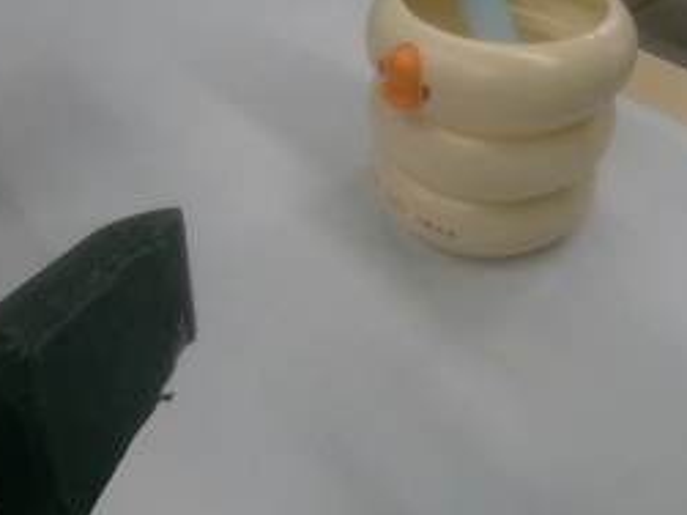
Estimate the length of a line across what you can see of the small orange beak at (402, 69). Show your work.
Actual size ≈ 2.1 cm
Edges: (399, 45), (407, 107)
Size in the image = √((407 − 399)² + (107 − 45)²) = 63 px
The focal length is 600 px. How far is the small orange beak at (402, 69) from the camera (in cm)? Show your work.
Distance = focal length × actual size / size in the image = 600 × 2.1 / 63 = 20.0 cm
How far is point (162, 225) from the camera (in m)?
0.083
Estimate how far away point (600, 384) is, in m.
0.213
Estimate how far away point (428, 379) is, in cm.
21.4
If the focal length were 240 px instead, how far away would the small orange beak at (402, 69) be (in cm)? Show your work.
Distance = focal length × actual size / size in the image = 240 × 2.1 / 63 = 8.0 cm
